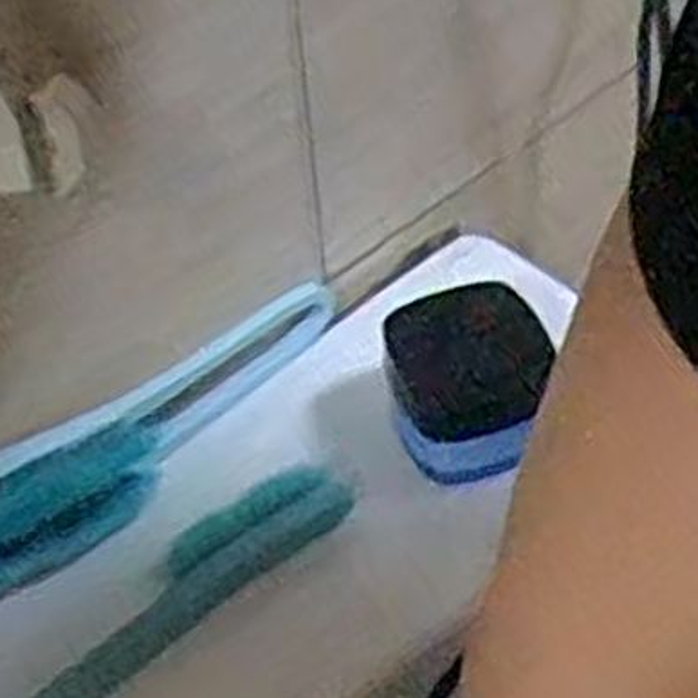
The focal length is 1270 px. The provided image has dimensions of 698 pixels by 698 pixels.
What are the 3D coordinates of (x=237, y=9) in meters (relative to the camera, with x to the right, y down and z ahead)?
(-0.038, -0.118, 0.450)

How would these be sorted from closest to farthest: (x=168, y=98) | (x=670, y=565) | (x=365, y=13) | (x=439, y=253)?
(x=670, y=565) < (x=168, y=98) < (x=365, y=13) < (x=439, y=253)

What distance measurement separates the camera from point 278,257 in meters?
0.538

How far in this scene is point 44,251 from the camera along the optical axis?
0.452 m

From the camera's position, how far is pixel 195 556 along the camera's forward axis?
1.555 feet

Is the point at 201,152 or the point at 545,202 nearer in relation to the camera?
the point at 201,152

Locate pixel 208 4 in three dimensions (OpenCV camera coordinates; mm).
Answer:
(-47, -117, 439)

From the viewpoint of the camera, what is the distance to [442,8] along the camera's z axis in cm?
53.2

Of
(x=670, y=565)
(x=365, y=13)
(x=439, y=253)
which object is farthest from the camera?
(x=439, y=253)

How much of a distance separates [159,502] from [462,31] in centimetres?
23.8

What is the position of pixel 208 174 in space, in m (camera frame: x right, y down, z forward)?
(-0.052, -0.065, 0.484)

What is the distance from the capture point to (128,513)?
0.499 meters

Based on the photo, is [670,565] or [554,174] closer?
[670,565]

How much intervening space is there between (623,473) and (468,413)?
0.630 ft

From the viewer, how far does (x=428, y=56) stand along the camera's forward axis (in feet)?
1.785

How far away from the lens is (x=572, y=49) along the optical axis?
2.016 ft

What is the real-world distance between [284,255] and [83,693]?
0.193m

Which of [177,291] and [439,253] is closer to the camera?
[177,291]

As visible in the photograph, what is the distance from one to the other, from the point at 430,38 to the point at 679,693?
12.89 inches

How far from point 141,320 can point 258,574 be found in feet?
0.358

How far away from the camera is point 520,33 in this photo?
0.582 meters

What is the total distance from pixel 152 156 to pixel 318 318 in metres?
0.134

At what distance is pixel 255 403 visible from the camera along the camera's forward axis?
1.793 feet
